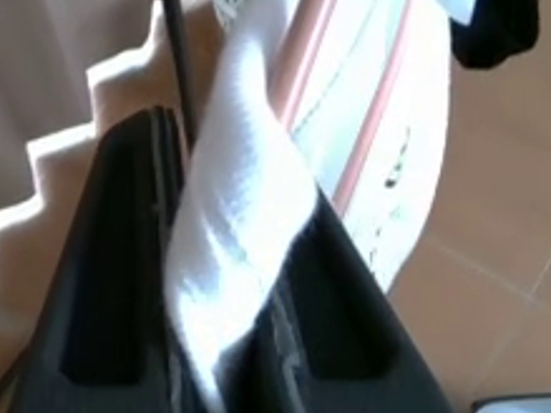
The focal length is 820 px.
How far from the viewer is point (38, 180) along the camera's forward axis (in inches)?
57.70

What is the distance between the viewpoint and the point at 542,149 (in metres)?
1.521

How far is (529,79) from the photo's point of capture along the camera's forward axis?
1.589 meters

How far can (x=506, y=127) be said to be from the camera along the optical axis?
5.062ft

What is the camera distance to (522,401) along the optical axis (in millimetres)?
1107

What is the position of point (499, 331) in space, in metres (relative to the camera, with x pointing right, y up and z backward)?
(0.343, -0.195, -1.378)

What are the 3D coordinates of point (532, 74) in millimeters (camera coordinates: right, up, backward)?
(460, 246, -1594)

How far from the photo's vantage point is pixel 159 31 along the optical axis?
1521mm

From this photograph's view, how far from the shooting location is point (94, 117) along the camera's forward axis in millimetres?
1469

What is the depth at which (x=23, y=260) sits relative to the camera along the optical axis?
1.415 metres

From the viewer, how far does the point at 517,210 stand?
147.1 cm
